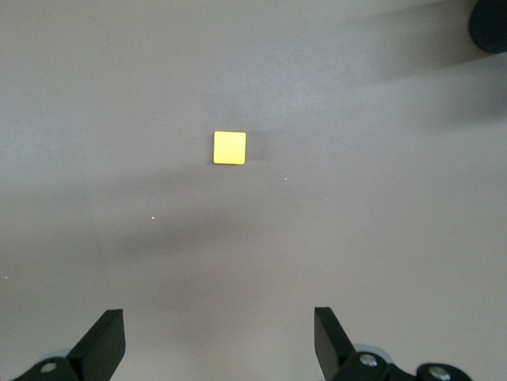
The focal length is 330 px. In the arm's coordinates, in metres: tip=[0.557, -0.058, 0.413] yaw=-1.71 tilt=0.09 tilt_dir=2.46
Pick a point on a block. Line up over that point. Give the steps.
Block: pixel (230, 147)
Where the gripper would land: (242, 185)
Error right in the picture ≈ -0.018 m
Error up in the picture ≈ 0.069 m
Picture right, in the arm's axes = (cos(yaw), sin(yaw)) = (cos(-1.71), sin(-1.71)) = (-0.139, -0.990)
Picture up, in the arm's axes = (-sin(yaw), cos(yaw)) = (0.990, -0.139)
Move = error right * picture right + error up * picture up = -0.018 * (-0.139, -0.990) + 0.069 * (0.990, -0.139) = (0.071, 0.008) m
New position = tip + move = (0.557, -0.058) + (0.071, 0.008) = (0.628, -0.050) m
Length of the move = sqrt(0.071^2 + 0.008^2) = 0.071 m
Lined up already (within 0.02 m)? 0.071 >= 0.02, so no
